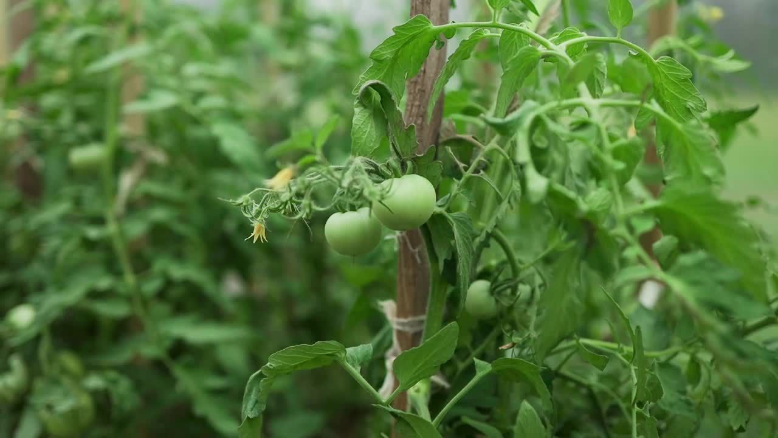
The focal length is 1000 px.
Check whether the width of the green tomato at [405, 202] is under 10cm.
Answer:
yep
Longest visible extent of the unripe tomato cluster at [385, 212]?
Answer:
approximately 9.6cm
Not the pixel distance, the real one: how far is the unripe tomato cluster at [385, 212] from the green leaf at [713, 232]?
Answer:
approximately 25.1cm
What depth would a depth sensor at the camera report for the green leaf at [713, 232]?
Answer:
approximately 71.3cm
